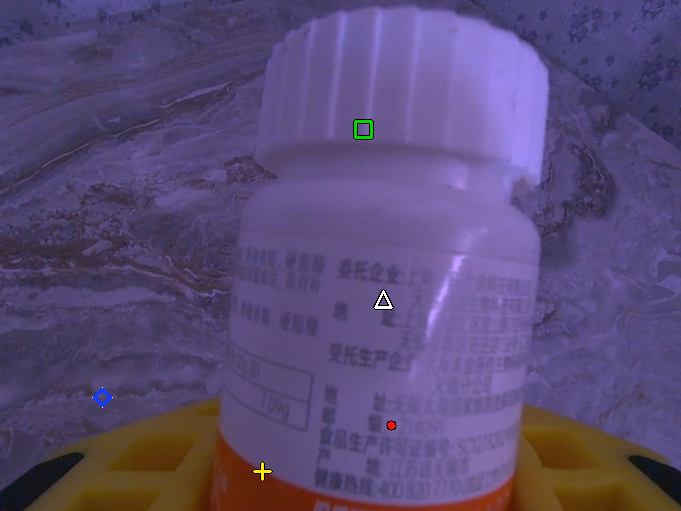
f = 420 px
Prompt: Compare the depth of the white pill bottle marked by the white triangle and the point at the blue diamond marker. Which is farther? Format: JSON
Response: {"value": "point at the blue diamond marker"}

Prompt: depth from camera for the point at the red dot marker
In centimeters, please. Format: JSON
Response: {"value_cm": 4.4}

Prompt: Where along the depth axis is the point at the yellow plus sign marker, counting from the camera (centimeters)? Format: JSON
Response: {"value_cm": 4.8}

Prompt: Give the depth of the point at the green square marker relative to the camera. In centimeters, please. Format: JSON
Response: {"value_cm": 4.6}

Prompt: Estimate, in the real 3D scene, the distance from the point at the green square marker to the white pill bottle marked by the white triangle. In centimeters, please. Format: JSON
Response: {"value_cm": 1.9}

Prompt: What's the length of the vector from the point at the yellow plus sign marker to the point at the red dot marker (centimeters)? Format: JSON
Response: {"value_cm": 1.6}

